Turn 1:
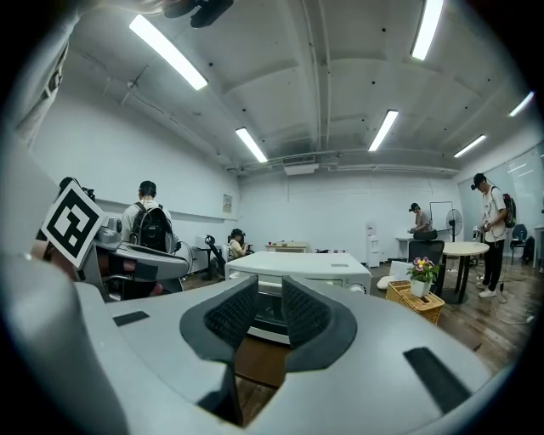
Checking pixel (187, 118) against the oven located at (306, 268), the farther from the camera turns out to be pixel (187, 118).
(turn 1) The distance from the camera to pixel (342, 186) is 11.4 ft.
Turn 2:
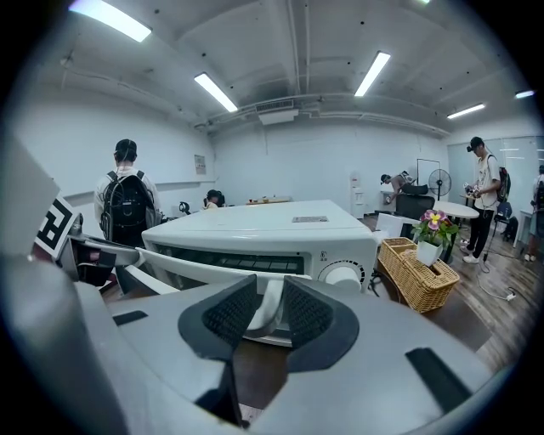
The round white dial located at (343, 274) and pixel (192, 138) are 13.3 ft apart.
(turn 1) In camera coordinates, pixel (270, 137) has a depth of 9.8 ft.
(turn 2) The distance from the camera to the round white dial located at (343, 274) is 0.4 ft.
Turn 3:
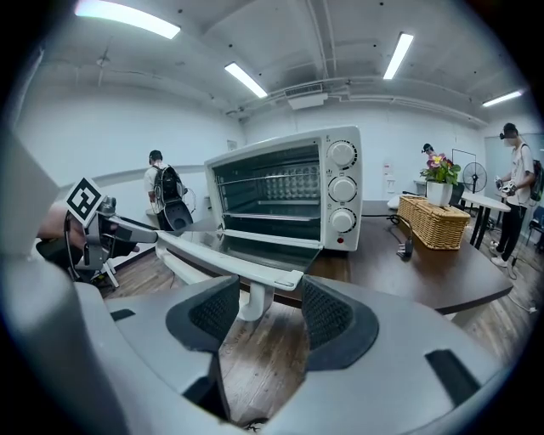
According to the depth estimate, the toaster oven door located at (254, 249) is 0.9 ft from the camera.
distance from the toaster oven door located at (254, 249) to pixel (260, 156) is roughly 0.7 ft
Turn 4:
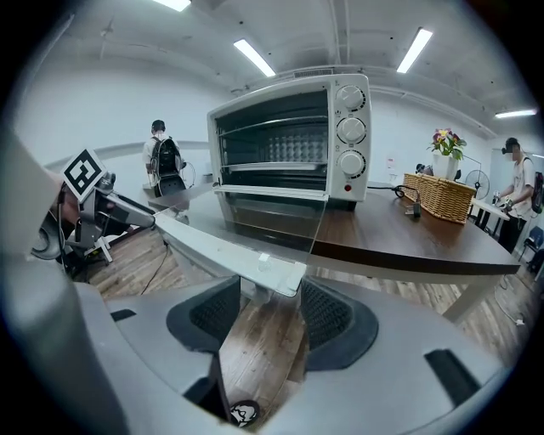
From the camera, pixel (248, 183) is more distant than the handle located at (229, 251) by 0.9 ft.
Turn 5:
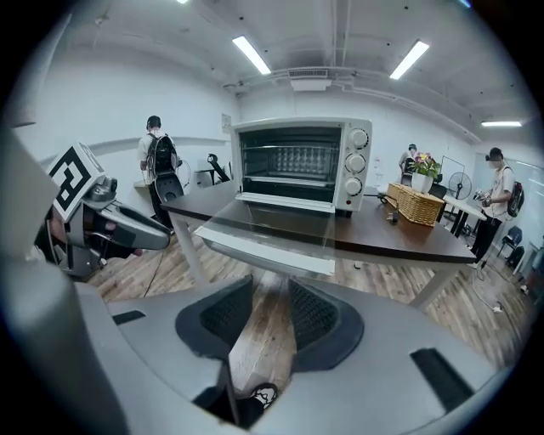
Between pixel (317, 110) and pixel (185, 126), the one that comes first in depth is pixel (185, 126).
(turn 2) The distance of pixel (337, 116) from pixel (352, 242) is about 12.7 ft.
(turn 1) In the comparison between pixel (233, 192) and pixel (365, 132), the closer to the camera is pixel (365, 132).
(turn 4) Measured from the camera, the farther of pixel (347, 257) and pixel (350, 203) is pixel (350, 203).
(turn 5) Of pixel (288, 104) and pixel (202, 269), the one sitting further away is pixel (288, 104).
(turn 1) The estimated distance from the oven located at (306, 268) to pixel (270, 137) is 11.2 ft.
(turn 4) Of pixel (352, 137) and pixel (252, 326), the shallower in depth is pixel (352, 137).
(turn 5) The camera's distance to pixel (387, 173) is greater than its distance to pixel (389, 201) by 7.4 ft.
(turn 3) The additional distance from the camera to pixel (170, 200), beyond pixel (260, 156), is 3.2 ft.
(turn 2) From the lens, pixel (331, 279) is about 0.4 ft away.
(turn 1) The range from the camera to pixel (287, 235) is 12.6 ft.
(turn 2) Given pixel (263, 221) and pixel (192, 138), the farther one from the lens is pixel (192, 138).
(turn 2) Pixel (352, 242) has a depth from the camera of 0.4 ft.
